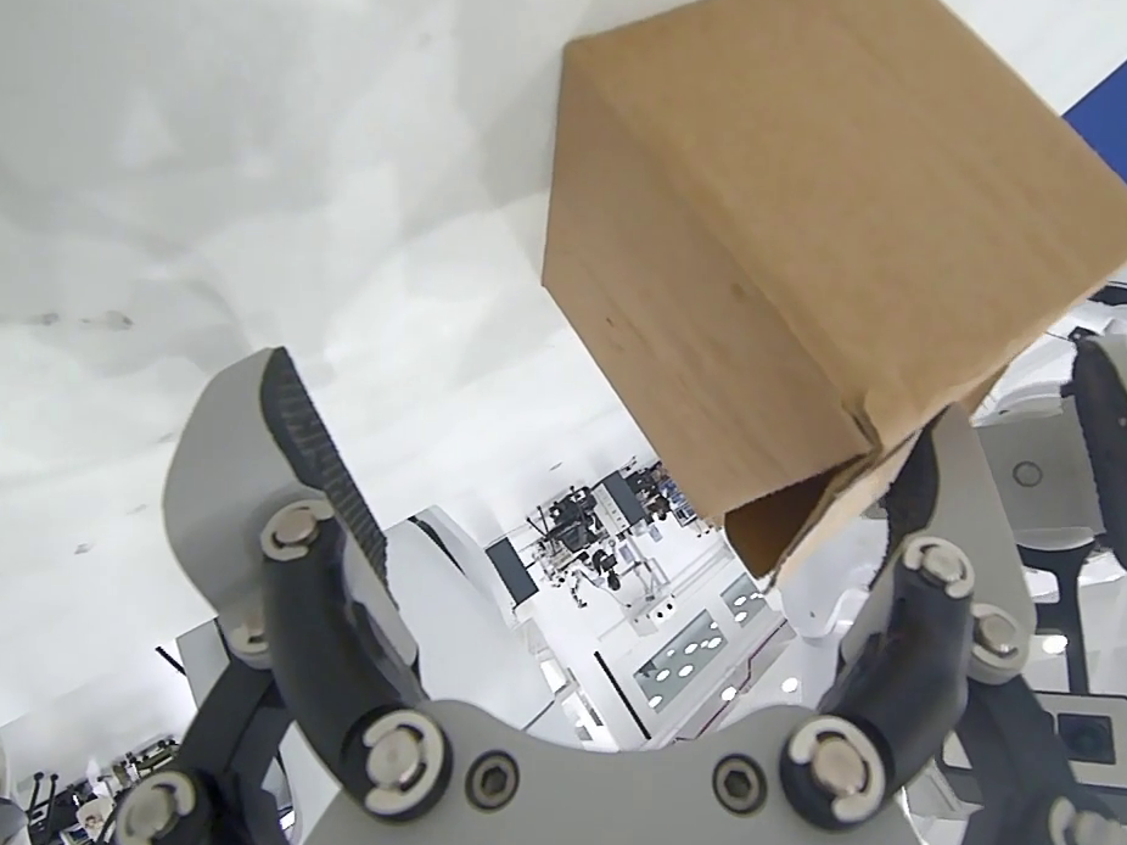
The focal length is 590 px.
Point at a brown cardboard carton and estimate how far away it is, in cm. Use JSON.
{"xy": [813, 216], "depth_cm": 8.7}
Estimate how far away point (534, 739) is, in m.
0.061
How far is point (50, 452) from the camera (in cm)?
10.2
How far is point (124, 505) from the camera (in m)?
0.133
